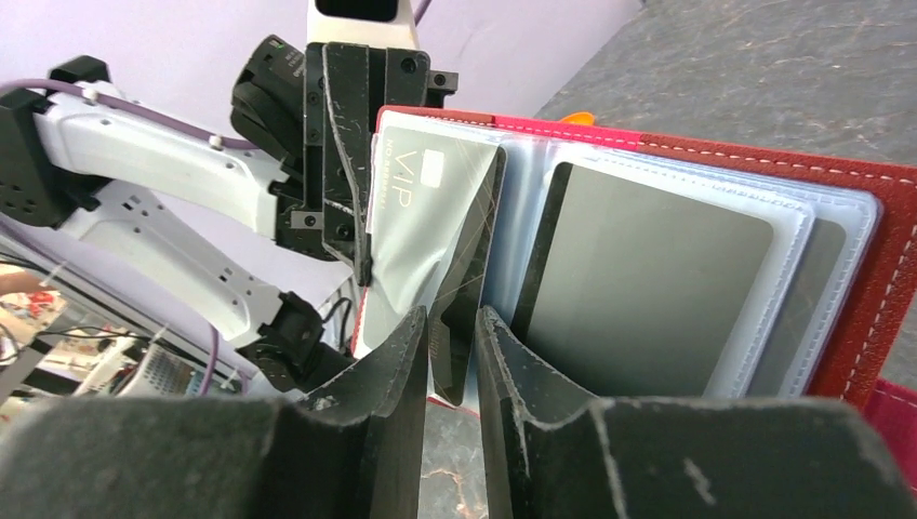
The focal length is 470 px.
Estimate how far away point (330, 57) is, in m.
0.219
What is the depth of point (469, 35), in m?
0.770
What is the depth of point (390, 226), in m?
0.166
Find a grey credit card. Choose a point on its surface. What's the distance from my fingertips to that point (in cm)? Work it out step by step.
Where the fingertips would meet: pixel (451, 313), depth ~ 15.0 cm
Grey credit card: pixel (648, 256), depth ~ 11.4 cm
Forward = object depth - fingertip depth = 11.4 - 15.0 = -3.6 cm
Right of the fingertips ~ 4.9 cm
Down from the fingertips ~ -1.8 cm
Distance = sqrt(forward**2 + right**2 + down**2) = sqrt((-3.6)**2 + 4.9**2 + (-1.8)**2) = 6.3 cm
